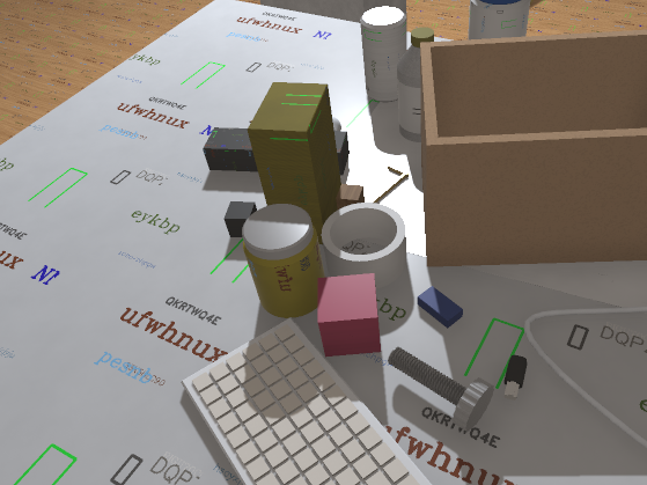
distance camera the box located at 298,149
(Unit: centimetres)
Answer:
roughly 64.4 centimeters
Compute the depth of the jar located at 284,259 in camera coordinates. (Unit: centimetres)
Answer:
roughly 60.0 centimeters
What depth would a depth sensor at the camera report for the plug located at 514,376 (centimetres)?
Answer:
roughly 56.1 centimeters
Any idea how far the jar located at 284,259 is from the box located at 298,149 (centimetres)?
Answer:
roughly 12.3 centimeters
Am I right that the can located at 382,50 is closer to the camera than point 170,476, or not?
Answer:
no
